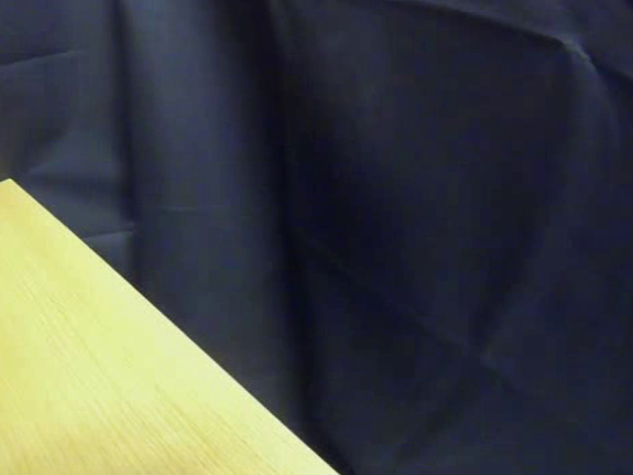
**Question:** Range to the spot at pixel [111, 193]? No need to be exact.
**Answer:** roughly 632 millimetres

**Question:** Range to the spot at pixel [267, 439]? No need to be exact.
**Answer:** roughly 218 millimetres

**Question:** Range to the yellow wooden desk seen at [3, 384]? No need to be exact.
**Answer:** roughly 222 millimetres

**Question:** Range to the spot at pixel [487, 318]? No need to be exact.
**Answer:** roughly 410 millimetres

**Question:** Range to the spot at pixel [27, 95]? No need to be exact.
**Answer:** roughly 502 millimetres

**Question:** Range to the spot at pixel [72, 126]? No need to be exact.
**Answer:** roughly 572 millimetres

